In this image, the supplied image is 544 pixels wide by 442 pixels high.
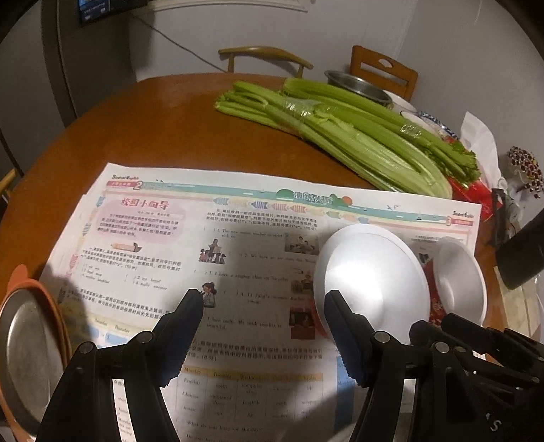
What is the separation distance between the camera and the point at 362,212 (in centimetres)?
24.9

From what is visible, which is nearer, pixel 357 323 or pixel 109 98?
pixel 357 323

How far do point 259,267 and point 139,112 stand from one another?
37.7 centimetres

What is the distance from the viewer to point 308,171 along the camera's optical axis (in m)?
0.278

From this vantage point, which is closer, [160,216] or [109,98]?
[160,216]

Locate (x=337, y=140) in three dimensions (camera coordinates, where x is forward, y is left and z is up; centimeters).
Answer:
(27.1, -8.8, 10.8)

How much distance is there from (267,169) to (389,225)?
16.8 cm

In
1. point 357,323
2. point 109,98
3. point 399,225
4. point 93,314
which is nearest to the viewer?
point 357,323

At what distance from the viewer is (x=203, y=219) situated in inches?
8.27

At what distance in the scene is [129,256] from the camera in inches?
6.82

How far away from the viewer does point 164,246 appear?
0.186 meters

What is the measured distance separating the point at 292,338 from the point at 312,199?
0.152 meters

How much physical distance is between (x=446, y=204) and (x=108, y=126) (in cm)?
56.9

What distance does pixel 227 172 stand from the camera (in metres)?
0.254

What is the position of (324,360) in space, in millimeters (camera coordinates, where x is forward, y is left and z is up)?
(148, -44, -112)

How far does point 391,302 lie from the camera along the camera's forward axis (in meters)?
0.165

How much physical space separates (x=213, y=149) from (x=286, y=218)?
0.143m

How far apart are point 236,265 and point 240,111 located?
0.877 feet

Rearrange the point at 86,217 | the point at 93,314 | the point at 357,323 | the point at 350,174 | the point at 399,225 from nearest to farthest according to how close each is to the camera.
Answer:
the point at 357,323
the point at 93,314
the point at 86,217
the point at 399,225
the point at 350,174

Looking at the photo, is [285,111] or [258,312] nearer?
[258,312]

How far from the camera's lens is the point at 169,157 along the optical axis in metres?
0.259

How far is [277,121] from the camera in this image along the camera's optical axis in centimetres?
31.9

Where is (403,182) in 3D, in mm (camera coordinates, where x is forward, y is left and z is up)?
(250, -173, 53)
